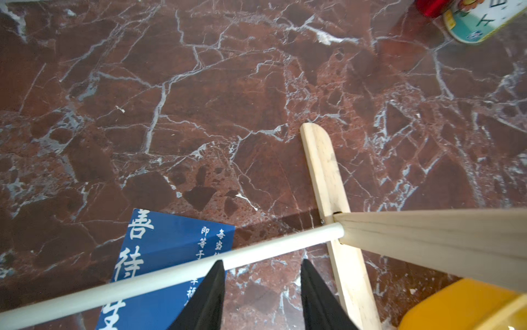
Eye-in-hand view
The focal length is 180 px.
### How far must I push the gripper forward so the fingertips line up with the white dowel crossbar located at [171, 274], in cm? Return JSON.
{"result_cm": 3}

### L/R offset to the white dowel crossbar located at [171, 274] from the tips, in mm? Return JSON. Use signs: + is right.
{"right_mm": -75}

